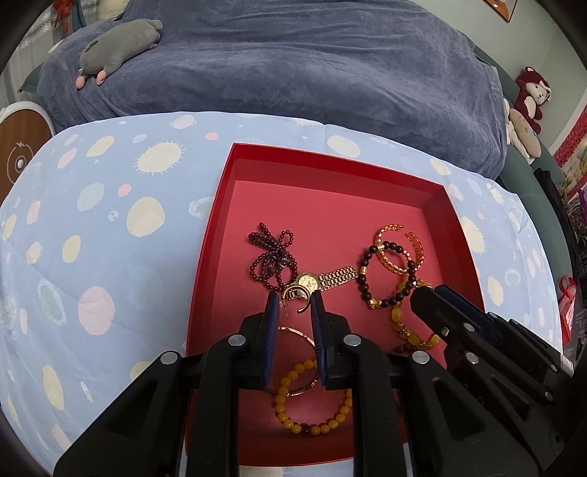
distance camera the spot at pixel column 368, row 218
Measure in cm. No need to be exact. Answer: 24 cm
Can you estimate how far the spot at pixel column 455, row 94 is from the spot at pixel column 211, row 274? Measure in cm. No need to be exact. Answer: 130 cm
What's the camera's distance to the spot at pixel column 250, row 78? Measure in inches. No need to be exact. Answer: 22 in
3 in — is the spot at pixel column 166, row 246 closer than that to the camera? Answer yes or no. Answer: No
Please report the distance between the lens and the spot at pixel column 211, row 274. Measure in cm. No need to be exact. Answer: 16 cm
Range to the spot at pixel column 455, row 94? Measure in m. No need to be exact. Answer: 0.75 m
